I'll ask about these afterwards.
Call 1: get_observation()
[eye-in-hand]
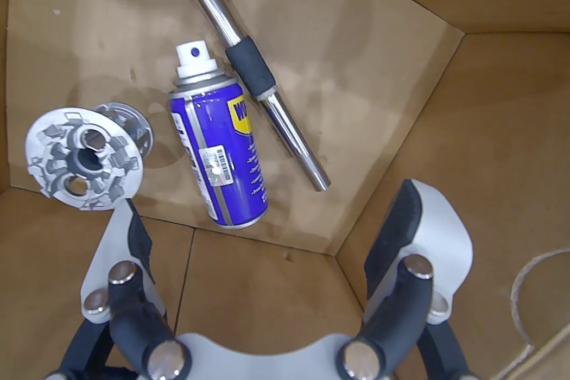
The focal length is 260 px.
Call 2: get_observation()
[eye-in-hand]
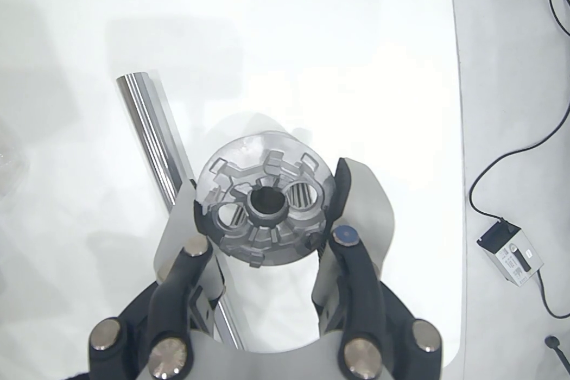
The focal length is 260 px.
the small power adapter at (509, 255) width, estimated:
13.5 centimetres
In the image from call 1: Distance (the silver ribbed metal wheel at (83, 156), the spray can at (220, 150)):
7.3 centimetres
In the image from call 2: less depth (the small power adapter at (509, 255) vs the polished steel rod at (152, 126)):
the polished steel rod
